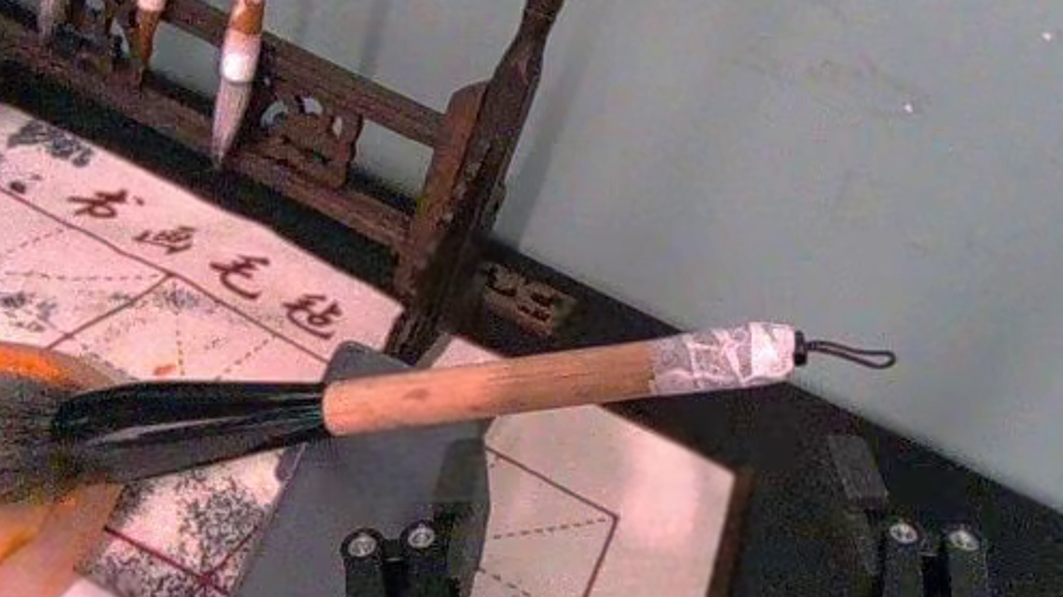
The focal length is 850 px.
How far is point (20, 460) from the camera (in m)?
0.214
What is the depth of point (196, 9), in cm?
31.6
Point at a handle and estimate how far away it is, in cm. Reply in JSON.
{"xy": [754, 355], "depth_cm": 19.1}
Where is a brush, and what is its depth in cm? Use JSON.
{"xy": [18, 437], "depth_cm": 21.6}
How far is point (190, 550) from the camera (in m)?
0.246
